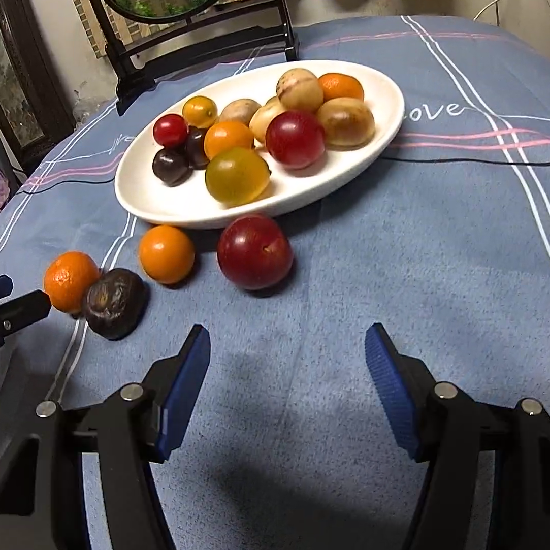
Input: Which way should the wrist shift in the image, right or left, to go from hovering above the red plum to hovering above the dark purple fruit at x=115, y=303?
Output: left
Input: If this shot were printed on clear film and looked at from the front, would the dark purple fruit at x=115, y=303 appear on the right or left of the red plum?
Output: left
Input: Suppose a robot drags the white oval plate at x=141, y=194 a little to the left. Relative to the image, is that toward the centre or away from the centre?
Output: away from the centre
